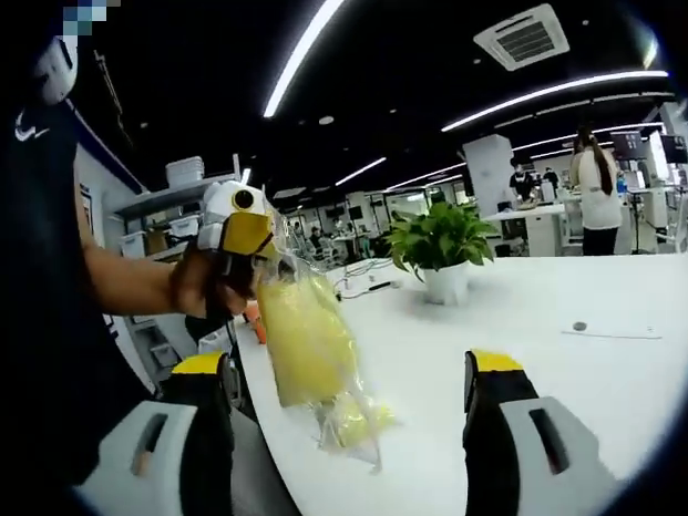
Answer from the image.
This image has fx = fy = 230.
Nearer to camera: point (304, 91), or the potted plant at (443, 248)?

potted plant at (443, 248)

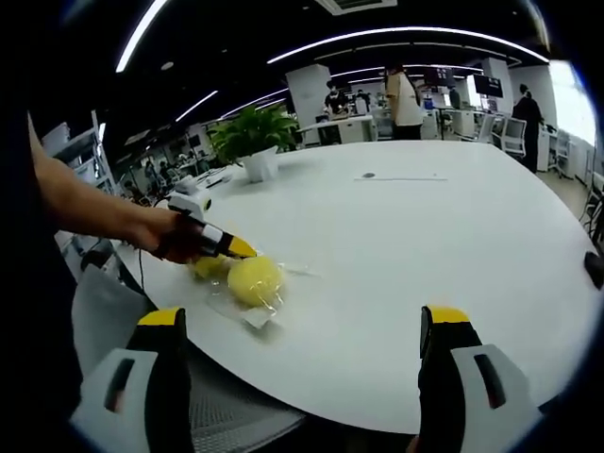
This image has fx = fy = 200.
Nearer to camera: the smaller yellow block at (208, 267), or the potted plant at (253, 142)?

smaller yellow block

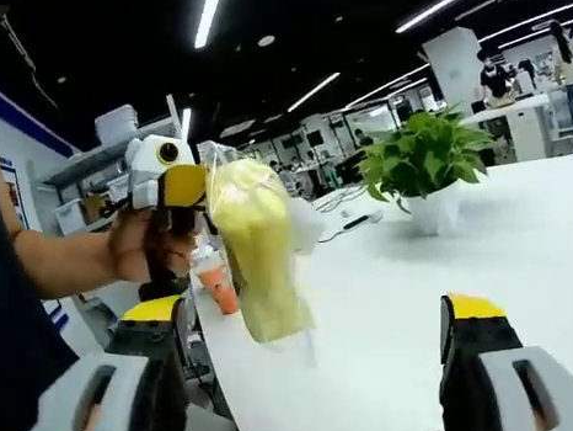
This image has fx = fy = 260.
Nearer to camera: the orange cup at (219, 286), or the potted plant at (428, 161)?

potted plant

